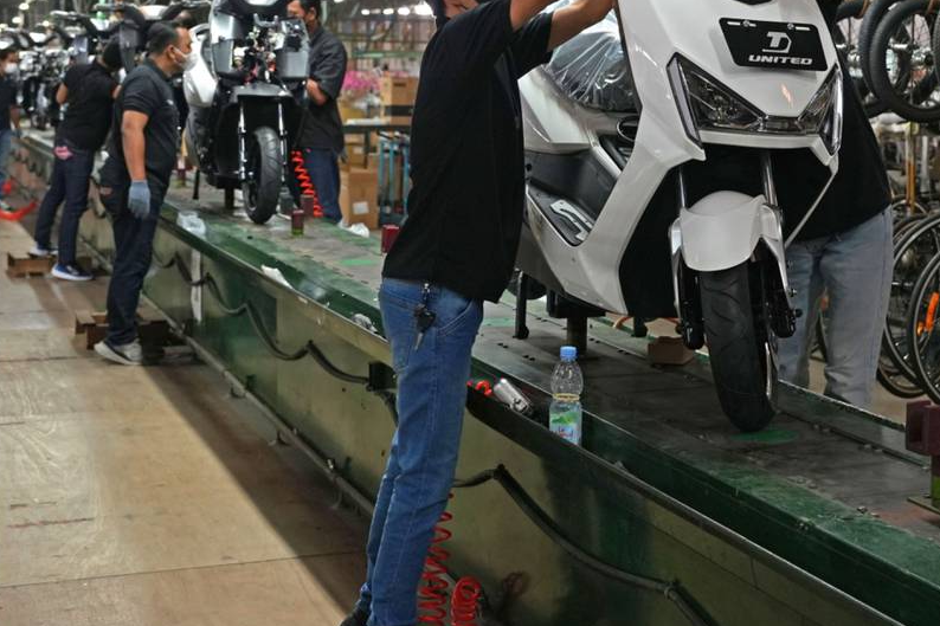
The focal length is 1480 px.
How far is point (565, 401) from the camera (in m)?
3.242
